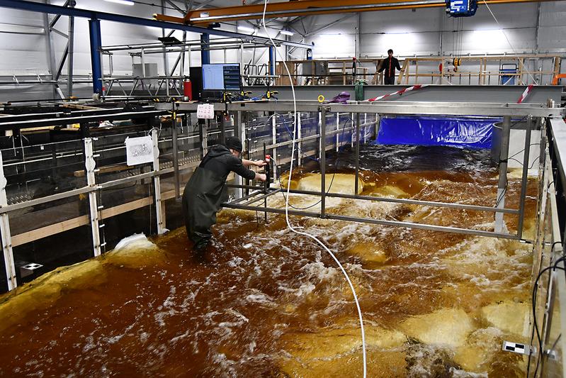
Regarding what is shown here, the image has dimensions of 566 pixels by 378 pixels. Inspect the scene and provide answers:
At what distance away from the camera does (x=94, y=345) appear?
4.19 meters

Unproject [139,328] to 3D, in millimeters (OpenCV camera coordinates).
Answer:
(-1369, 1328, 4473)

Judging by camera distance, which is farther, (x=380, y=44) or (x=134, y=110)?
(x=380, y=44)

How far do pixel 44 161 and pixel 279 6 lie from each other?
4.77m

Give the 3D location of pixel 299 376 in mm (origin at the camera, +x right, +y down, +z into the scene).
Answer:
(131, 1508, 3770)

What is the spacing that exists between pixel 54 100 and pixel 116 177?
4311mm

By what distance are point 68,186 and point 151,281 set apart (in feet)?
5.09

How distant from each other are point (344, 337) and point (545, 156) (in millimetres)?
2877

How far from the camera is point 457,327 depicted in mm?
4422

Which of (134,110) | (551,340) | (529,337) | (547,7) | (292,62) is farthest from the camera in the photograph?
(547,7)

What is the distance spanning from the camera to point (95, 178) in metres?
5.91

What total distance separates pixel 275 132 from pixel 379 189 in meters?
2.50

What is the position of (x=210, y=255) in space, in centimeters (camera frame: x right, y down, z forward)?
(-97, 89, 625)

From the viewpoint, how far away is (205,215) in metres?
6.07

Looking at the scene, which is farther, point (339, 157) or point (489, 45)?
point (489, 45)

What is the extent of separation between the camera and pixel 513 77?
1823cm

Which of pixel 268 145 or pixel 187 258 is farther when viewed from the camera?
pixel 268 145

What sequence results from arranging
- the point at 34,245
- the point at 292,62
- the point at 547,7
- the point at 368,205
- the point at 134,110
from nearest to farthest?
the point at 34,245
the point at 134,110
the point at 368,205
the point at 292,62
the point at 547,7

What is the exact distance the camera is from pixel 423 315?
4645 millimetres

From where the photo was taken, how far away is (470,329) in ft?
14.5

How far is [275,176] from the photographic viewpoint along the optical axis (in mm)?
9492

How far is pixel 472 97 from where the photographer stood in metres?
7.44

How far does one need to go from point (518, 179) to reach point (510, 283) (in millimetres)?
5719
